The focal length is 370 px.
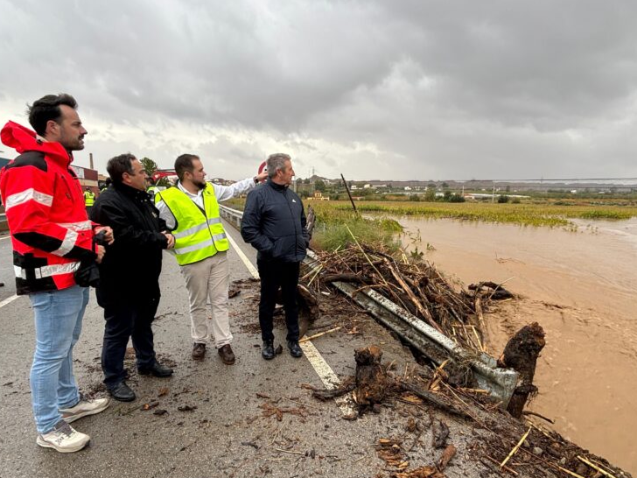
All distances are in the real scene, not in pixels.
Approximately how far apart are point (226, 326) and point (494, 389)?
266cm

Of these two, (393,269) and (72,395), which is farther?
(393,269)

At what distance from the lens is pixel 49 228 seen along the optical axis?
228 cm

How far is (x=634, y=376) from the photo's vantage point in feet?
14.7

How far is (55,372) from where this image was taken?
251 cm

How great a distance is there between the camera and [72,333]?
104 inches

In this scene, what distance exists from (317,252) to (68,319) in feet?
17.3

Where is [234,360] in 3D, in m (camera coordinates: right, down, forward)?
(-0.86, 1.26, 3.74)

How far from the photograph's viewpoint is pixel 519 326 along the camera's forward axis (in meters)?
6.08

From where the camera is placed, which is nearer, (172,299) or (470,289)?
(172,299)

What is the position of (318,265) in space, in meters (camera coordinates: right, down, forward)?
(0.00, 0.48, 6.38)

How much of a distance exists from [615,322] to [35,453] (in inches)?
316

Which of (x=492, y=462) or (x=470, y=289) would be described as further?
(x=470, y=289)

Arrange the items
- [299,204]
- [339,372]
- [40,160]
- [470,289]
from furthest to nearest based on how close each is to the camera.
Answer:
[470,289], [299,204], [339,372], [40,160]

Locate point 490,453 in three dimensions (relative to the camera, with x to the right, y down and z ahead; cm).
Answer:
(117, 146, 242)

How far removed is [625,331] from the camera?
5857mm

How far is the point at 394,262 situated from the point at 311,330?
7.36ft

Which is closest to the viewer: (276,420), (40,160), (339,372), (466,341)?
(40,160)

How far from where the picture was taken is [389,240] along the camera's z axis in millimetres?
8688

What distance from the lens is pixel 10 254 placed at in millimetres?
9863

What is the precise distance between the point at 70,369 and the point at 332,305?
3.37 meters

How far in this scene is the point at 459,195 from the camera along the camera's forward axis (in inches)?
2472

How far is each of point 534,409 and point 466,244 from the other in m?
11.8
